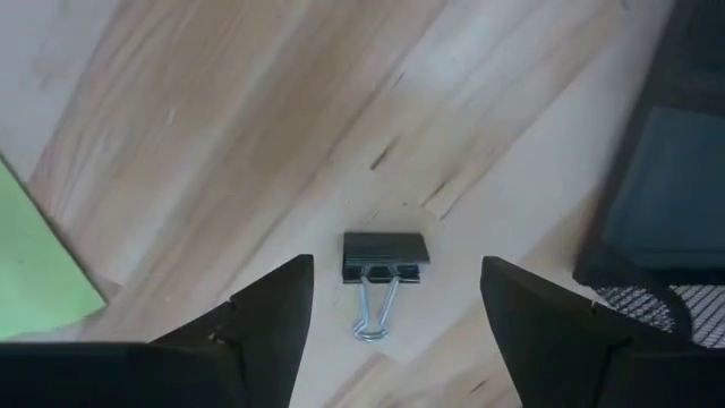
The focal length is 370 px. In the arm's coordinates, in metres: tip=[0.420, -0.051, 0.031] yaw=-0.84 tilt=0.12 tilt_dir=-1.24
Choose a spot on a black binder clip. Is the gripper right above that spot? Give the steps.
Black binder clip: pixel (385, 260)
Spot straight below the gripper: (378, 212)
Offset right in the picture ≈ 0.001 m
Offset up in the picture ≈ -0.016 m
Picture right, in the arm's axes = (cos(yaw), sin(yaw)) = (cos(-0.84), sin(-0.84)) = (0.667, -0.745)
Picture up, in the arm's axes = (-sin(yaw), cos(yaw)) = (0.745, 0.667)
Move = offset right * picture right + offset up * picture up = 0.001 * (0.667, -0.745) + (-0.016) * (0.745, 0.667) = (-0.011, -0.011) m
New position = tip + move = (0.420, -0.051) + (-0.011, -0.011) = (0.409, -0.062) m
Distance to move = sqrt((-0.011)^2 + (-0.011)^2) = 0.016 m
Lined up (within 0.02 m)? 0.016 < 0.02, so yes
